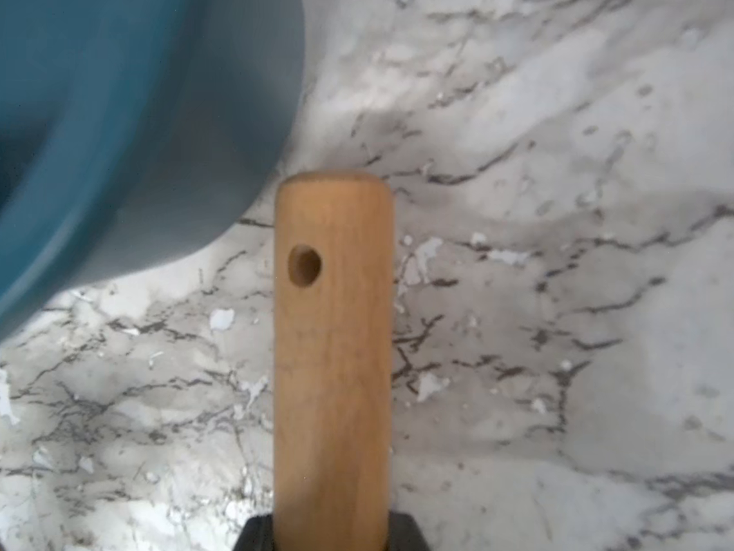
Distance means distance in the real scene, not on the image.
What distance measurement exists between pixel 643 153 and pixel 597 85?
0.049 ft

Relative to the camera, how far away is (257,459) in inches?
3.96

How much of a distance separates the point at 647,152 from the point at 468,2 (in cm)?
4.4

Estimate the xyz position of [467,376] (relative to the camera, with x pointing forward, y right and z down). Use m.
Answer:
(0.095, 0.021, 0.020)

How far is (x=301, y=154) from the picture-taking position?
0.095m

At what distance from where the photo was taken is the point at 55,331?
0.341 ft

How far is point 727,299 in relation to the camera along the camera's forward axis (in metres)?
0.090

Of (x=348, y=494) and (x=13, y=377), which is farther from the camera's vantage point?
(x=13, y=377)

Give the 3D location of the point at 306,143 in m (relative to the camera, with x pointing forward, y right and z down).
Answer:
(0.095, -0.014, -0.027)

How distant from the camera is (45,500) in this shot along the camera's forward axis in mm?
107

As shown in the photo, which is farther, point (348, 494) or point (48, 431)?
point (48, 431)

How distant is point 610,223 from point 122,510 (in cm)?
13.1

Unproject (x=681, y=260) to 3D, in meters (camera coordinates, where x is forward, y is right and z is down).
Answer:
(0.090, 0.059, -0.002)

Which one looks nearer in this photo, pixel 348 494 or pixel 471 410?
pixel 348 494

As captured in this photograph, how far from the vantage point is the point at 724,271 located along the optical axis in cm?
9.0

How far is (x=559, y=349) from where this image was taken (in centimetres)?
9.3

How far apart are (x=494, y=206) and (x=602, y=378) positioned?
0.039 m

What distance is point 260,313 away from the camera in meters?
0.098

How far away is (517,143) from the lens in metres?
0.092
